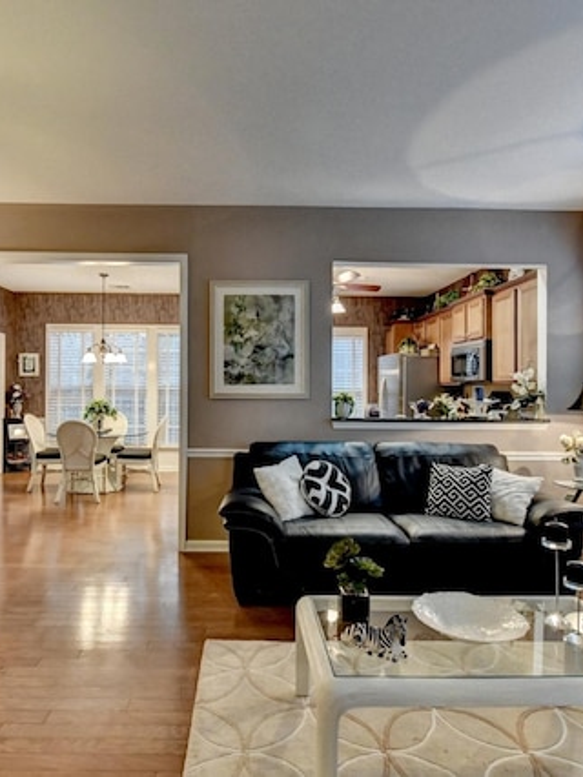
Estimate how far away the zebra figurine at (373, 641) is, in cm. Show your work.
Endpoints: (339, 638), (407, 638)
Real span ≈ 24.1 cm
Span in the image = 407 − 339 = 68 px
Focal length ≈ 550 px
Distance from the camera = focal length × real span ÷ span in the image = 550 × 24.1 ÷ 68 = 194.9 cm
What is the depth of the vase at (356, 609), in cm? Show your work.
Endpoints: (354, 592), (354, 624)
Real span ≈ 12.2 cm
Span in the image = 624 − 592 = 32 px
Distance from the camera = focal length × real span ÷ span in the image = 550 × 12.2 ÷ 32 = 209.7 cm
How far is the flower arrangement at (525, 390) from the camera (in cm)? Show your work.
Endpoints: (527, 367), (527, 408)
Real span ≈ 33.2 cm
Span in the image = 408 − 367 = 41 px
Distance from the camera = focal length × real span ÷ span in the image = 550 × 33.2 ÷ 41 = 445.4 cm
